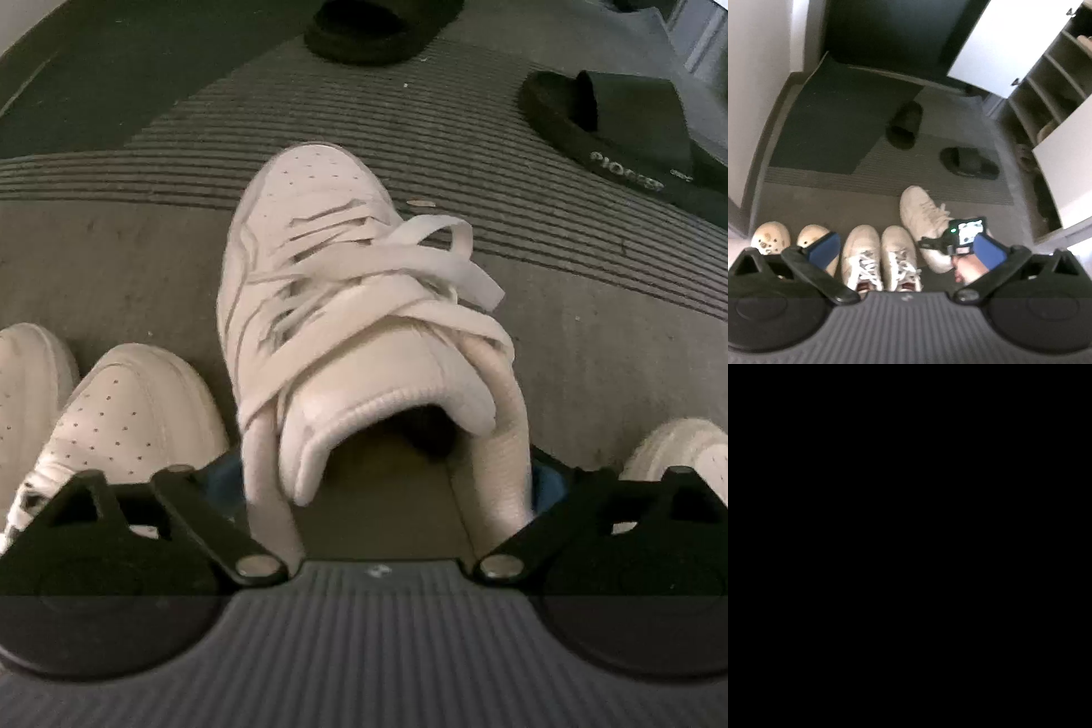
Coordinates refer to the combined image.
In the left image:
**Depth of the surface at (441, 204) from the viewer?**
About 27.2 cm.

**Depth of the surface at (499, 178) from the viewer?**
About 28.6 cm.

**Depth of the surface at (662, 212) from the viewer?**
About 28.9 cm.

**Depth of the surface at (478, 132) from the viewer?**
About 30.5 cm.

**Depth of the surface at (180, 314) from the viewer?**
About 24.0 cm.

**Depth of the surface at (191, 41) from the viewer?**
About 36.8 cm.

